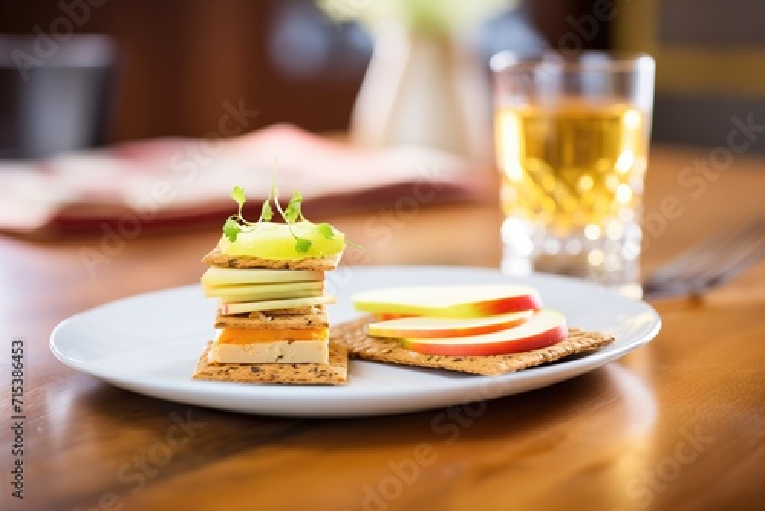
- Does a 40 millimeters opening suffice to grasp the white vase across its width?
(A) Yes (B) No
- B
- Can I get the width of the stacked cracker sandwich?
(A) 88 millimeters (B) 185 millimeters (C) 42 millimeters (D) 20 millimeters
- C
- Give your best guess for how wide the glass of juice at (574, 162) is.
(A) 39 millimeters (B) 123 millimeters (C) 69 millimeters (D) 22 millimeters
- C
- How far away from the viewer does the white vase sit?
(A) 588 millimeters (B) 1164 millimeters
- B
